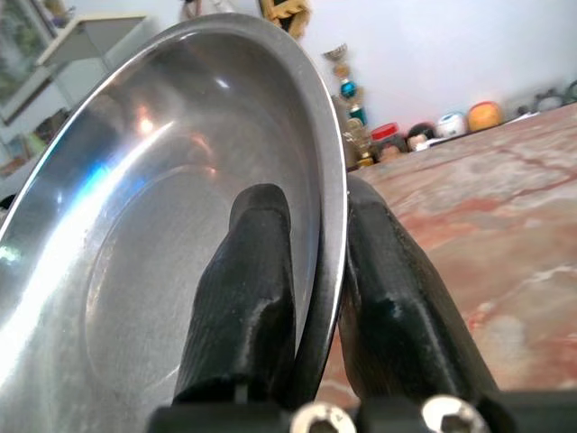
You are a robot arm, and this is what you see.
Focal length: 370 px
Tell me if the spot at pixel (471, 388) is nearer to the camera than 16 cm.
Yes
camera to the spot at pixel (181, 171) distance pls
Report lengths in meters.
0.165 m
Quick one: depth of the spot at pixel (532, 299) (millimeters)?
305 mm
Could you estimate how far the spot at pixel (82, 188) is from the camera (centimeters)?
18.6 cm
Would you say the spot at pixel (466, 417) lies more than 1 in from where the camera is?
Yes
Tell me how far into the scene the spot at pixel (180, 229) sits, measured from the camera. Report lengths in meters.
0.151 m
